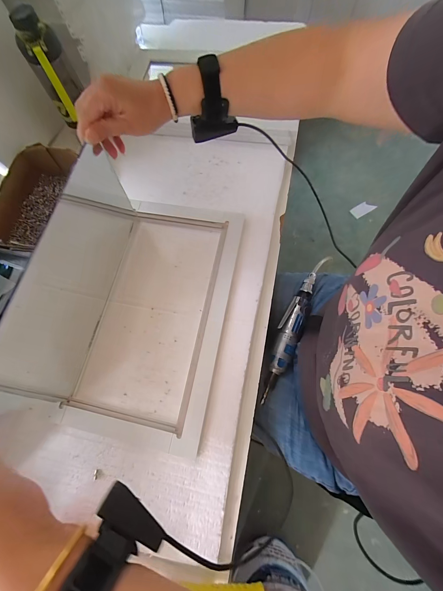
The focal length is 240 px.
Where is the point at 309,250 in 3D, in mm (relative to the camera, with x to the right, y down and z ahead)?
(499, -256, 1399)

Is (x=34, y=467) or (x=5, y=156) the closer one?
(x=34, y=467)

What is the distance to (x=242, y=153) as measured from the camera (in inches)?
22.04

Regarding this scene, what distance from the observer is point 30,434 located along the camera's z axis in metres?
0.36

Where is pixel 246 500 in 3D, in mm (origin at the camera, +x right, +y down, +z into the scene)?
(107, 875, 1027)

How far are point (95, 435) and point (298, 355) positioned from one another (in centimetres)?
35.2

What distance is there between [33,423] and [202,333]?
0.967 ft

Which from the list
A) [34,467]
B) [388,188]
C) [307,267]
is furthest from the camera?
[388,188]

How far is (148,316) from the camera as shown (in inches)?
16.89

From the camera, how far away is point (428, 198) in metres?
0.22

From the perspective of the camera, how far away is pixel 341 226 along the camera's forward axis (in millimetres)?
1487

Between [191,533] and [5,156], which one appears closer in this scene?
[191,533]

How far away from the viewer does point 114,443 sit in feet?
1.17

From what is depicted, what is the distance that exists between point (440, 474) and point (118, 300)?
449mm

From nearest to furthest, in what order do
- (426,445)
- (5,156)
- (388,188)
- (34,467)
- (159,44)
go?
(426,445)
(34,467)
(5,156)
(159,44)
(388,188)

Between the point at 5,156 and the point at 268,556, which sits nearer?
the point at 5,156

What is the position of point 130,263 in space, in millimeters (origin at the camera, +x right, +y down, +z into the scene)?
(-180, -62, 471)

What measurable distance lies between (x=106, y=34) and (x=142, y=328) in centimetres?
63.2

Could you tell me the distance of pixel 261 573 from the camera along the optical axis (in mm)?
744

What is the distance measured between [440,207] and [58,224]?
577 mm

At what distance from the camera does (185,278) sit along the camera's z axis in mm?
455

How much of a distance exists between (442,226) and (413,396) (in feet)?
0.44

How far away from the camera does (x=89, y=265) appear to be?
1.519ft
